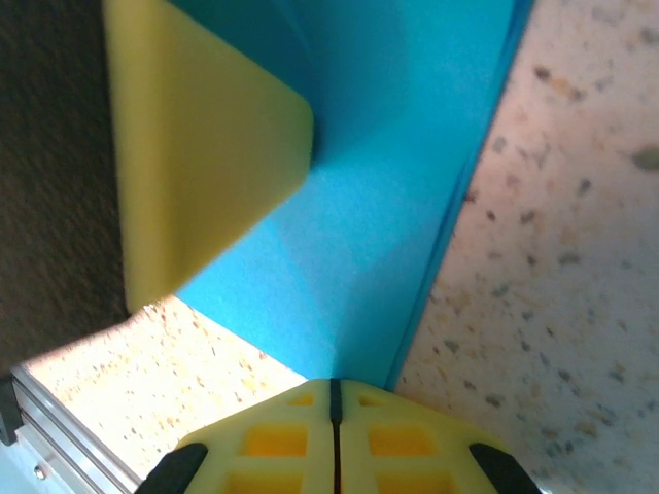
Query: Could you work out the distance between the paper at pixel x=391, y=153 and the spot at x=455, y=285 in mm?
Result: I get 25 millimeters.
Query: Give me the range from the camera to the spot at x=93, y=451. Report lengths in mm.
Result: 206 millimeters from the camera.
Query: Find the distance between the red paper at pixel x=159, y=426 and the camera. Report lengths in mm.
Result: There isn't a red paper in this view.
